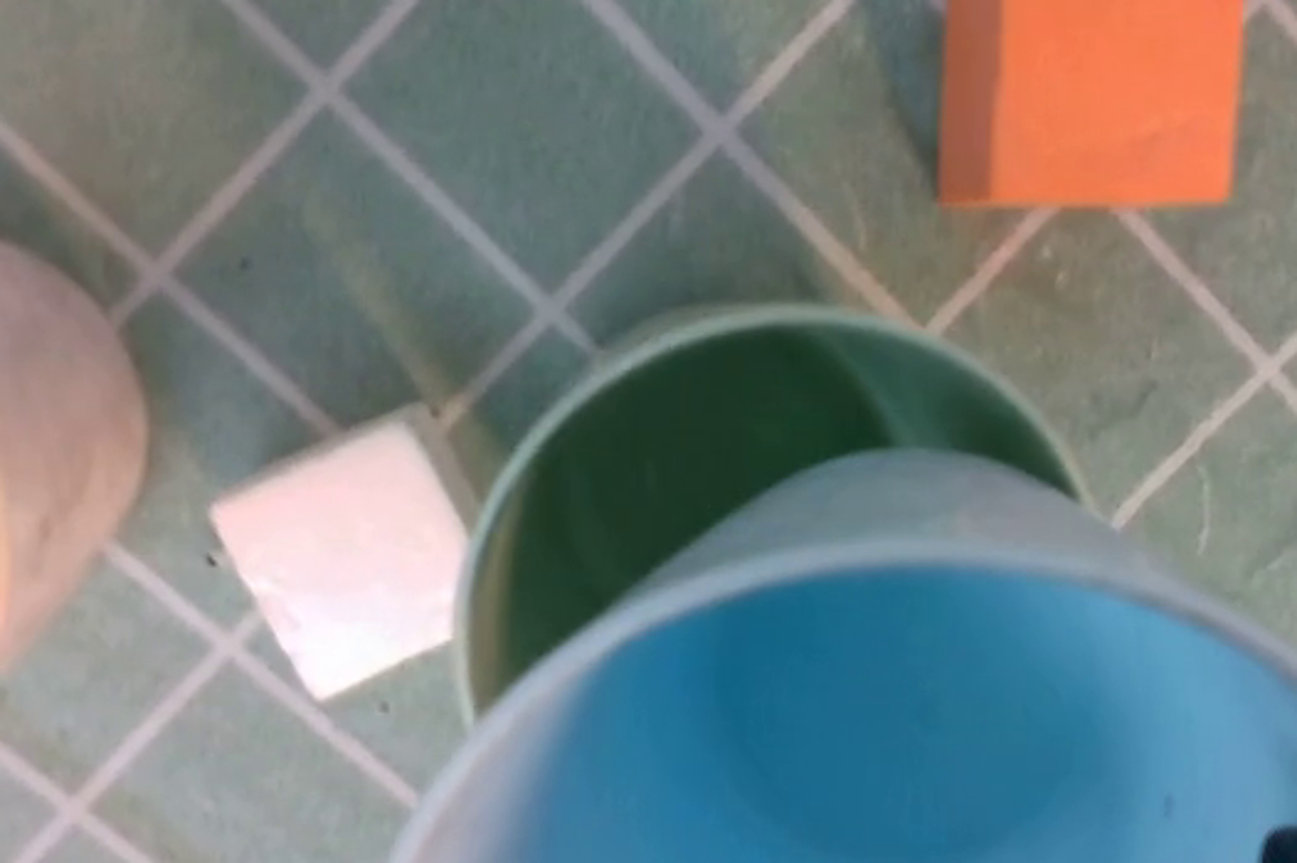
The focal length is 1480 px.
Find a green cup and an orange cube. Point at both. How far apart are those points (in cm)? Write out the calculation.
Green cup: at (721, 403), depth ≈ 25.1 cm
Orange cube: at (1093, 53), depth ≈ 22.8 cm
Offset in the image plane ≈ 7.7 cm
Depth offset = 25.1 - 22.8 = 2.3 cm
Straight-line distance = sqrt(offset in the image plane^2 + depth offset^2) = sqrt(7.7^2 + 2.3^2) = 8.0 cm
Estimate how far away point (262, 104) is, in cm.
24.0
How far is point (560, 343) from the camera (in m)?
0.26
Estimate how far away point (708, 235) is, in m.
0.26
